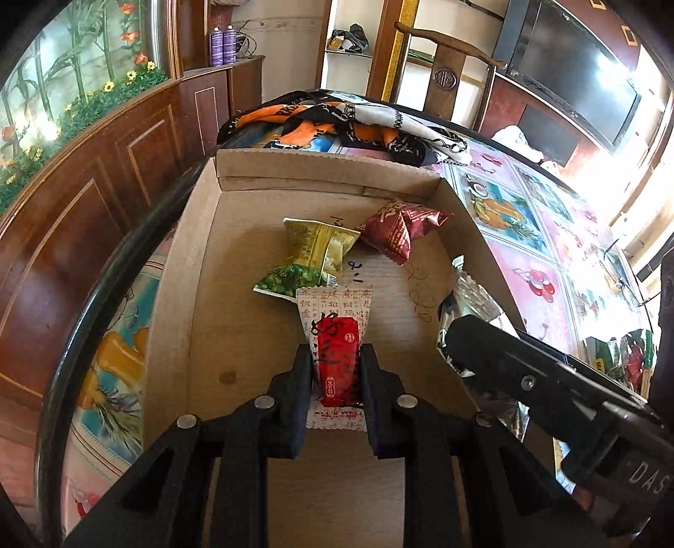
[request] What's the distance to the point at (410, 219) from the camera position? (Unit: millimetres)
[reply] 165
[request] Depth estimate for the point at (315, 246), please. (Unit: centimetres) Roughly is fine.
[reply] 14
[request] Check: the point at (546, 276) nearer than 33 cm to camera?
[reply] Yes.
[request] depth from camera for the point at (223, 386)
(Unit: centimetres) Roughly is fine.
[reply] 12
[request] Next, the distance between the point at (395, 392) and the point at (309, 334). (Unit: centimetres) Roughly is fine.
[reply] 5
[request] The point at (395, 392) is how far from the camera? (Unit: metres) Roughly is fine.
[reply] 0.09
